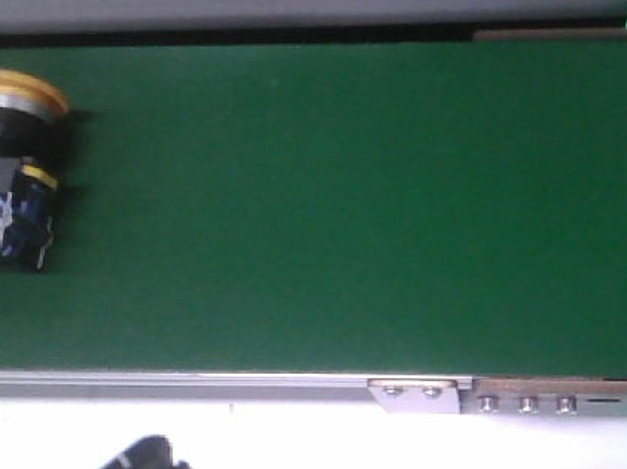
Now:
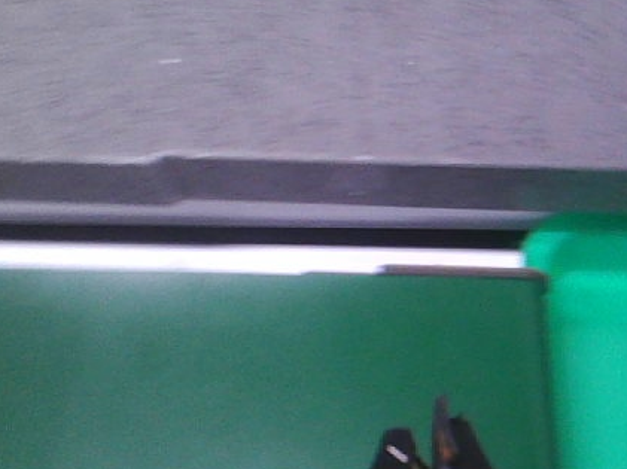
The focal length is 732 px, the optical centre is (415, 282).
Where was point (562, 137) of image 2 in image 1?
out of view
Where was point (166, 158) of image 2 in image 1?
out of view
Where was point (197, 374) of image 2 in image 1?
[292, 146]
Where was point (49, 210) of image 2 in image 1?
[129, 0]
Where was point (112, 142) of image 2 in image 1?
out of view
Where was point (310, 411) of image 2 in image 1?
[409, 180]
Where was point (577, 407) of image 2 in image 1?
out of view
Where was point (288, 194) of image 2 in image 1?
out of view
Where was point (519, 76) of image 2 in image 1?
out of view
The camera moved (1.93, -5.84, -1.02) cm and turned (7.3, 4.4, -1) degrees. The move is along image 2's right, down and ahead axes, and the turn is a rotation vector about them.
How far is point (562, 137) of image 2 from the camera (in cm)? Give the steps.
Match in image 1: out of view, so can't triangulate
Depth ≈ 34.9 cm
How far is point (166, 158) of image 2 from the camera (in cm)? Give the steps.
Match in image 1: out of view, so can't triangulate
Depth ≈ 34.3 cm
